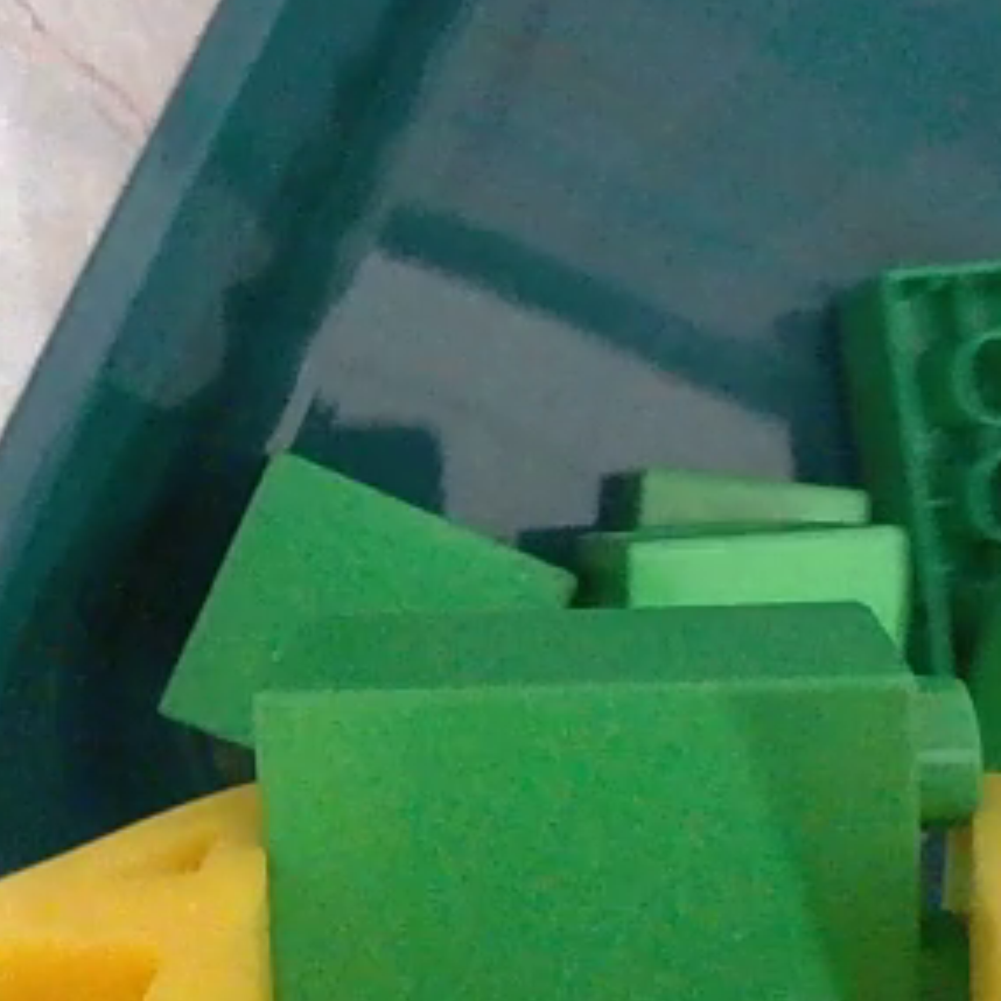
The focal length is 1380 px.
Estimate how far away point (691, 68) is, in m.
0.203
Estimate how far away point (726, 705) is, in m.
0.073
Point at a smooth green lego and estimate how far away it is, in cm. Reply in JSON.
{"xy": [565, 904], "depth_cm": 7.3}
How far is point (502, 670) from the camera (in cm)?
7.5
